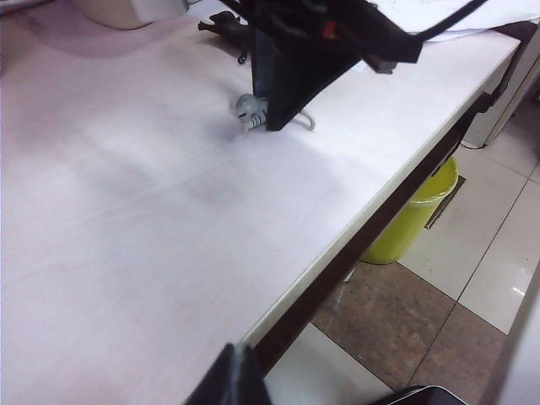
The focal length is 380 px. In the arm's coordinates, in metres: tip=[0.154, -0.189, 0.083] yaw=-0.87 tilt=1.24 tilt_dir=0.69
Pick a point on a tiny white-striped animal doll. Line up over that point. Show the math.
Tiny white-striped animal doll: pixel (249, 106)
Where the gripper would land: below the image
Gap right in the image: about -0.010 m
Gap up in the image: about 0.176 m
Image right, in the arm's axes = (cos(yaw), sin(yaw)) = (cos(-0.87), sin(-0.87)) = (0.645, -0.764)
Image up, in the arm's axes = (-sin(yaw), cos(yaw)) = (0.764, 0.645)
Move = gap right * image right + gap up * image up = -0.010 * (0.645, -0.764) + 0.176 * (0.764, 0.645) = (0.128, 0.121) m
Goal = tip + move = (0.154, -0.189) + (0.128, 0.121) = (0.282, -0.068) m
Distance to move = sqrt(0.128^2 + 0.121^2) = 0.176 m
Lined up already (within 0.02 m)? 0.176 >= 0.02, so no
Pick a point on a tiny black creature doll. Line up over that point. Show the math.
Tiny black creature doll: pixel (221, 25)
Where the gripper would land: below the image
Gap right in the image: about -0.039 m
Gap up in the image: about 0.284 m
Image right, in the arm's axes = (cos(yaw), sin(yaw)) = (cos(-0.87), sin(-0.87)) = (0.645, -0.764)
Image up, in the arm's axes = (-sin(yaw), cos(yaw)) = (0.764, 0.645)
Move = gap right * image right + gap up * image up = -0.039 * (0.645, -0.764) + 0.284 * (0.764, 0.645) = (0.192, 0.213) m
Goal = tip + move = (0.154, -0.189) + (0.192, 0.213) = (0.346, 0.024) m
Distance to move = sqrt(0.192^2 + 0.213^2) = 0.287 m
Lined up already (within 0.02 m)? 0.287 >= 0.02, so no
